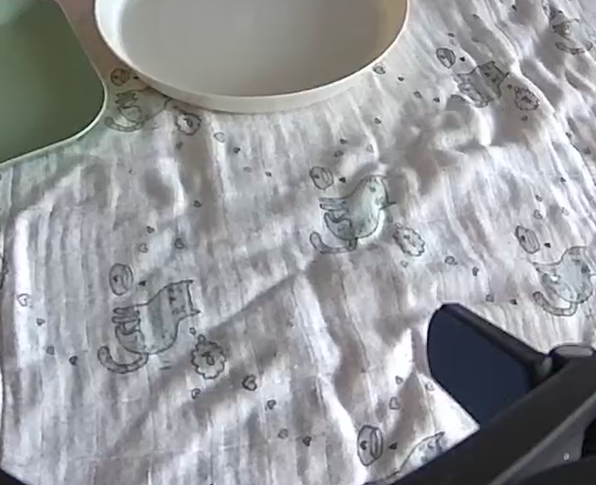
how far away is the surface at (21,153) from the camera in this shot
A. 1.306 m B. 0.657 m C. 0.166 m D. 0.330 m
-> D. 0.330 m
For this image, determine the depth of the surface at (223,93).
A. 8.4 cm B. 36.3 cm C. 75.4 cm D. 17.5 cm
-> B. 36.3 cm
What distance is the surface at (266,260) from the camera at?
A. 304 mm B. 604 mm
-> A. 304 mm
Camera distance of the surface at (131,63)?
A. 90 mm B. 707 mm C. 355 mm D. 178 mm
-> C. 355 mm
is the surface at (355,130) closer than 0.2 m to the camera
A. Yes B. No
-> B. No
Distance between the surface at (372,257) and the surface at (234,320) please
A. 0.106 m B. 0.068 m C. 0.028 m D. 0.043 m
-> B. 0.068 m
